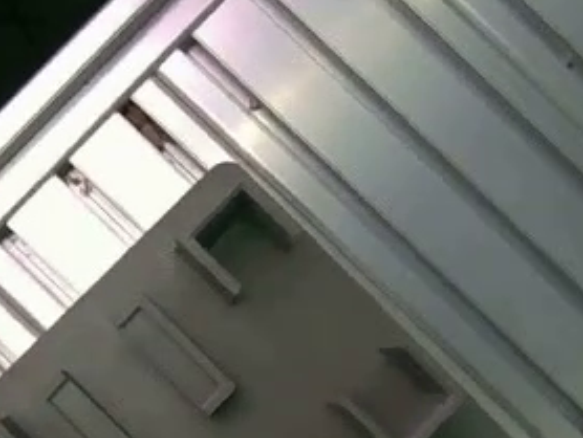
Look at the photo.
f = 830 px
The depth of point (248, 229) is 36.6 centimeters.
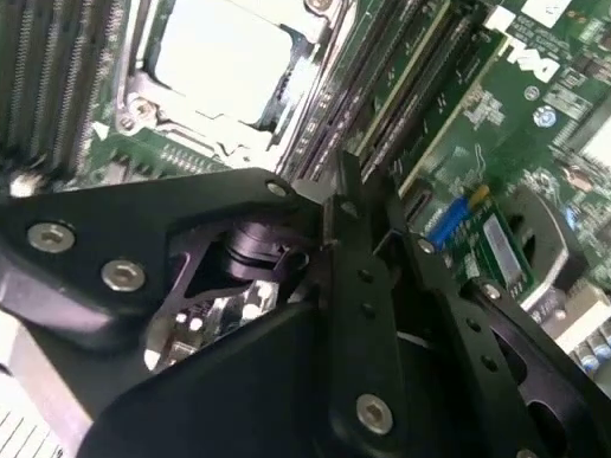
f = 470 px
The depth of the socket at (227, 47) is 17.0 centimeters.
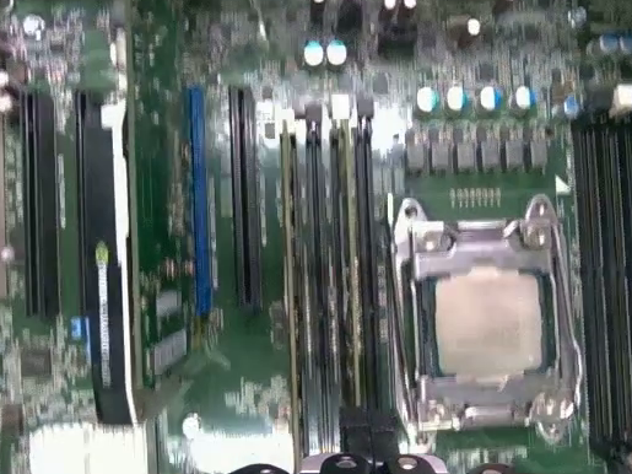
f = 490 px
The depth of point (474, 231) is 19.7 centimeters.
